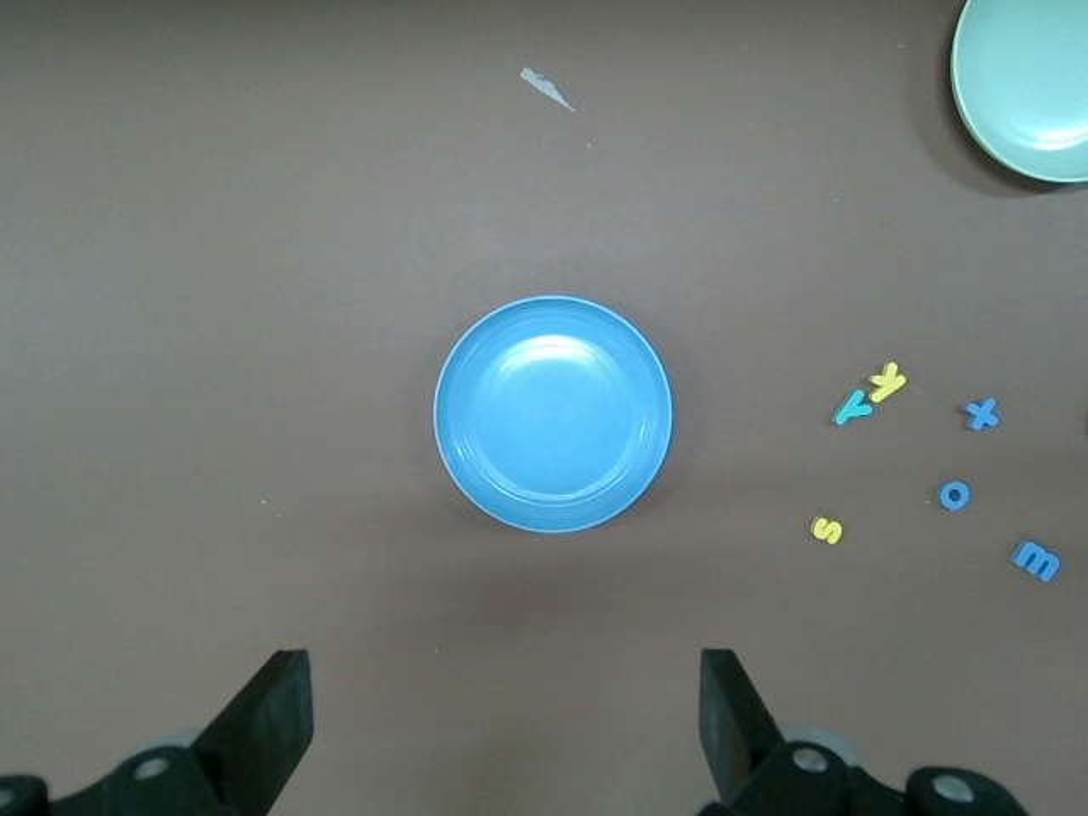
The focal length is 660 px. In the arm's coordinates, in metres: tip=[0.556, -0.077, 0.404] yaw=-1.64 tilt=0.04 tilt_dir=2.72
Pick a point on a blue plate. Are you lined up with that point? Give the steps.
Blue plate: at (553, 403)
Where the gripper would land: (544, 429)
Offset right in the picture ≈ 0.008 m
Offset up in the picture ≈ 0.023 m
Picture right, in the arm's axes = (cos(yaw), sin(yaw)) = (cos(-1.64), sin(-1.64)) = (-0.069, -0.998)
Picture up, in the arm's axes = (-sin(yaw), cos(yaw)) = (0.998, -0.069)
Move = offset right * picture right + offset up * picture up = 0.008 * (-0.069, -0.998) + 0.023 * (0.998, -0.069) = (0.022, -0.010) m
Target = tip + move = (0.556, -0.077) + (0.022, -0.010) = (0.578, -0.087) m
Distance to move = sqrt(0.022^2 + (-0.010)^2) = 0.024 m
Lined up (within 0.02 m)? 0.024 >= 0.02, so no
